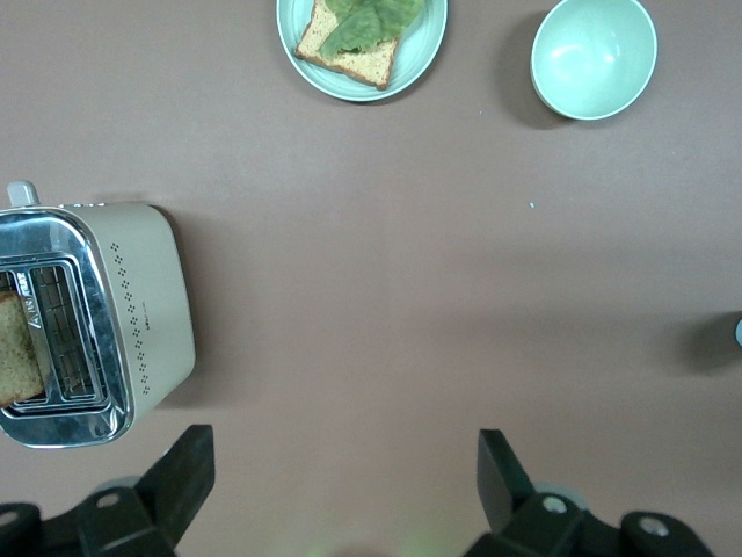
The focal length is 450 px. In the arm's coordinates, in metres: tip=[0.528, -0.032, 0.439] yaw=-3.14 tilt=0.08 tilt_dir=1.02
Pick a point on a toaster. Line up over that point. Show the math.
Toaster: pixel (99, 318)
Where the gripper would land: (381, 278)
Gap right in the picture ~ -0.273 m
Gap up in the picture ~ -0.011 m
Picture right, in the arm's axes = (cos(yaw), sin(yaw)) = (cos(-3.14), sin(-3.14)) = (-1.000, -0.002)
Picture up, in the arm's axes = (-sin(yaw), cos(yaw)) = (0.002, -1.000)
Move = gap right * picture right + gap up * picture up = -0.273 * (-1.000, -0.002) + (-0.011) * (0.002, -1.000) = (0.273, 0.012) m
Target = tip + move = (0.528, -0.032) + (0.273, 0.012) = (0.801, -0.020) m
Length of the move = sqrt(0.273**2 + 0.012**2) = 0.273 m
Lined up before moving (within 0.02 m)? 0.273 >= 0.02, so no
